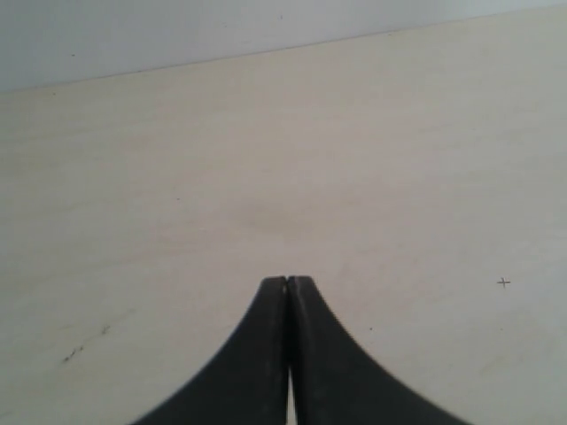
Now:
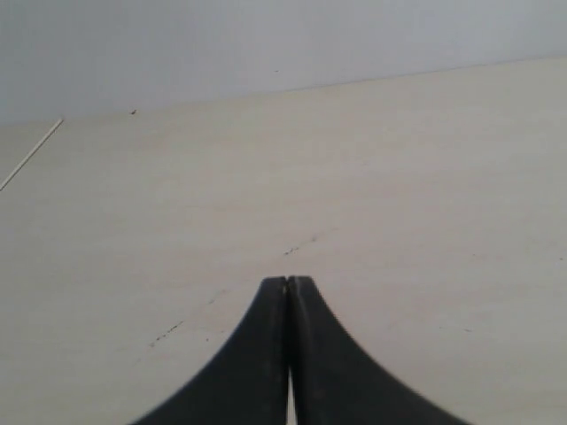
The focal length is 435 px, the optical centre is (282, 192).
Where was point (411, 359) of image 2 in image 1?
out of view
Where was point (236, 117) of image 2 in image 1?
[21, 126]
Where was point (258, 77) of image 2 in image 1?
[48, 66]
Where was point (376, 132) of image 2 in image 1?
[195, 149]
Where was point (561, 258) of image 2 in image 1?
[367, 330]
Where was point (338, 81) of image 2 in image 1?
[156, 68]
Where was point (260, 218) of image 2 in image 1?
[35, 301]
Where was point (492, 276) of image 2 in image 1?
hidden
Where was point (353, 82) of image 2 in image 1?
[175, 69]
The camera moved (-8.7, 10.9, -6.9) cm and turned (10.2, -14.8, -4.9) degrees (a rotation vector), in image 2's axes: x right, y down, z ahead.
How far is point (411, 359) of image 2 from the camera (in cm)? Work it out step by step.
Same point in image 1: out of view, so can't triangulate
Depth ≈ 28.7 cm
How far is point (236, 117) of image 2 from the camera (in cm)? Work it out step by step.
Same point in image 1: (21, 126)
Lens distortion: small
With the camera's turn undone = (21, 126) rotated by (-10.2, 14.8, 4.9) degrees = (161, 192)
Shift in x = 161 − 236 = -75 px
Pixels from centre = 161 − 282 = -121 px
Depth = (focal length × move right − pixels from centre × move ahead) ÷ shift = (435 × (-8.7) − (-121) × (-6.9)) ÷ (-75) = (-3784.5 − 834.9) ÷ (-75) = -4619.4 ÷ (-75) = 61.6 cm
